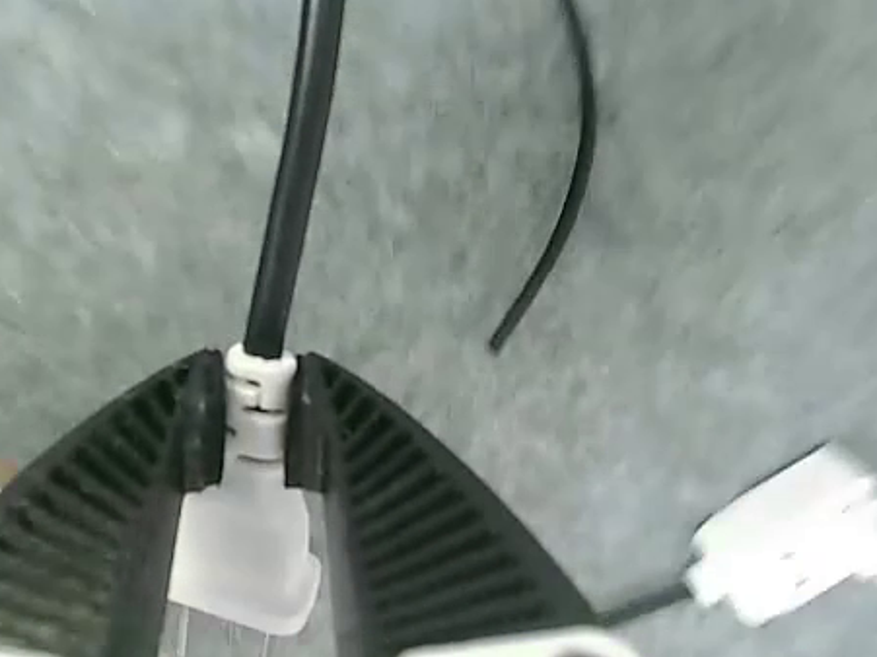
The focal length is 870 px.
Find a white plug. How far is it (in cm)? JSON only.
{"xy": [817, 527], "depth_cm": 26.5}
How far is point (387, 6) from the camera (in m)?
0.21
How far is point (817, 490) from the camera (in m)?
0.27
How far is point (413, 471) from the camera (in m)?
0.11
